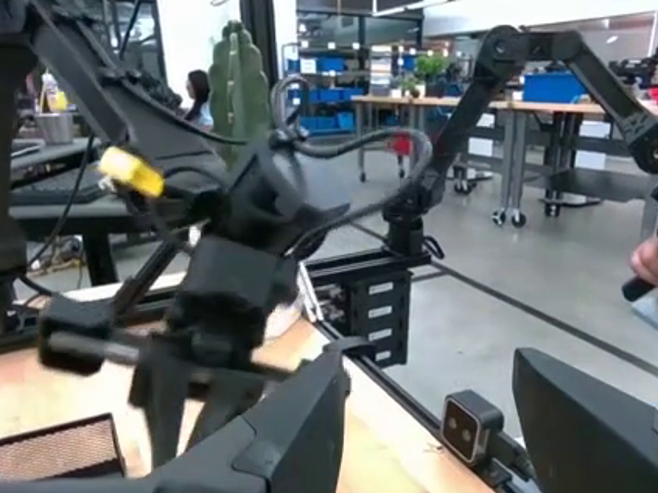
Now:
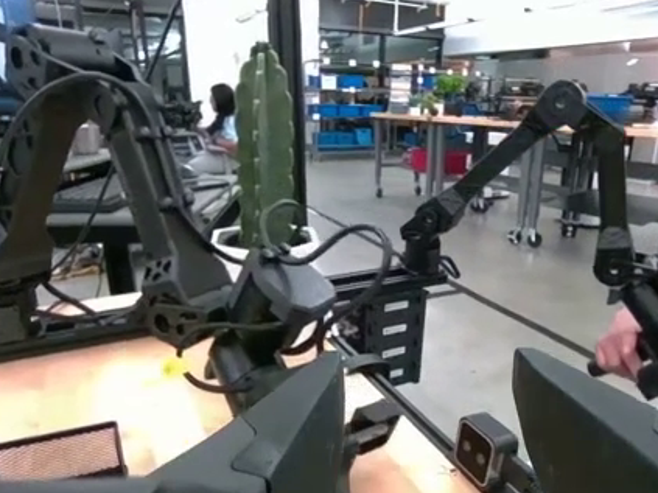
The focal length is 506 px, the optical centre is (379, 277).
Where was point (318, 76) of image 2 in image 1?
[297, 60]
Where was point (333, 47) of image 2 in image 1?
[311, 30]
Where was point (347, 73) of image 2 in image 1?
[327, 57]
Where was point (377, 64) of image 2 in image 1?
[356, 46]
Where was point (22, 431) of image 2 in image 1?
[3, 426]
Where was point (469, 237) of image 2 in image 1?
[452, 218]
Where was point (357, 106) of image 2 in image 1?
[337, 90]
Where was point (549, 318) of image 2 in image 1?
[535, 297]
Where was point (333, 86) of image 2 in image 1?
[313, 70]
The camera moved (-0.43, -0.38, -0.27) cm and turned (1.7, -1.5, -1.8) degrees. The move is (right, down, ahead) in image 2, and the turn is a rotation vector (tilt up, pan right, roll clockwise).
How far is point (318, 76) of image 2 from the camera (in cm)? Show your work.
Match in image 1: (297, 60)
Lens distortion: small
With the camera's turn undone = (297, 60) rotated by (-1.7, 1.5, 1.8) degrees = (318, 76)
Parallax in x = 318 − 318 = 0 px, too small to triangulate
Depth by eye ≈ 550.3 cm
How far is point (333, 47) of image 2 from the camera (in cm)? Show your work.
Match in image 1: (311, 30)
Lens distortion: small
With the camera's turn undone = (311, 30) rotated by (-1.7, 1.5, 1.8) degrees = (333, 47)
Parallax in x = 333 − 333 = 0 px, too small to triangulate
Depth by eye ≈ 541.9 cm
